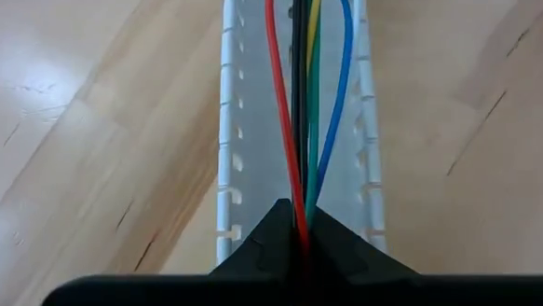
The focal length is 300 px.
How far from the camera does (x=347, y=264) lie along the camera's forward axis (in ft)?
0.20

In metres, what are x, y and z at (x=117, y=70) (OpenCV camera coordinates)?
(-0.085, -0.045, 0.165)

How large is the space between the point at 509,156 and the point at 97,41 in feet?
0.72

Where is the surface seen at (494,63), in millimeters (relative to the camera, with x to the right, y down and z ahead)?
(108, -43, 148)

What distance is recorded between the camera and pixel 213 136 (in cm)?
15.4

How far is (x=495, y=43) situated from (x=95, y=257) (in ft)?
0.74

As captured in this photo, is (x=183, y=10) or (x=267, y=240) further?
(x=183, y=10)

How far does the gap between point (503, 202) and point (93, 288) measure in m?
0.16

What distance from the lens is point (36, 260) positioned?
0.15 m

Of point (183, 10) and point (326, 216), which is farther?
point (183, 10)

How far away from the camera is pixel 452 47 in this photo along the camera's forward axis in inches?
5.95

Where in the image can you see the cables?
[299, 100]

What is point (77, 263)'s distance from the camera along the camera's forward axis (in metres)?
0.15

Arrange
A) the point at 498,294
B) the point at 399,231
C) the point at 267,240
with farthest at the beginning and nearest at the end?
the point at 399,231, the point at 267,240, the point at 498,294

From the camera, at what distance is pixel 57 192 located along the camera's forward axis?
0.15 m

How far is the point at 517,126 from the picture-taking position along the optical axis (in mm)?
142

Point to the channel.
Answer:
(237, 129)

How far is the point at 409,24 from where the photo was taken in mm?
155
